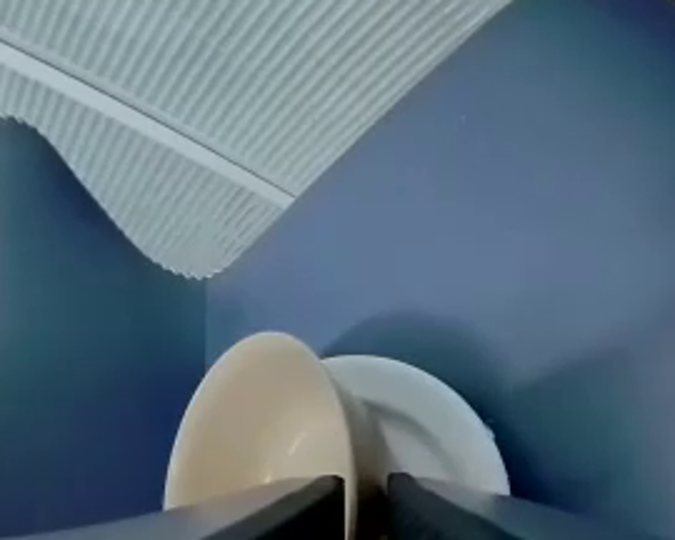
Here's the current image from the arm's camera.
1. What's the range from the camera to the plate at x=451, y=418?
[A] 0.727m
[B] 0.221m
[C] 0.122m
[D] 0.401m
C
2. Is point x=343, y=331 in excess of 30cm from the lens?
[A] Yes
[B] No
B
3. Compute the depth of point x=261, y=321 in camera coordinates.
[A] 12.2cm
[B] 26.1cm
B
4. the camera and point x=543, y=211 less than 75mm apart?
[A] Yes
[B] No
B
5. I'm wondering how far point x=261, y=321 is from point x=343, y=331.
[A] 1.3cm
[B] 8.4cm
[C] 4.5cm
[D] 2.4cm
B
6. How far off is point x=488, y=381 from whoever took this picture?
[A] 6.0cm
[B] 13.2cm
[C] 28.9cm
B
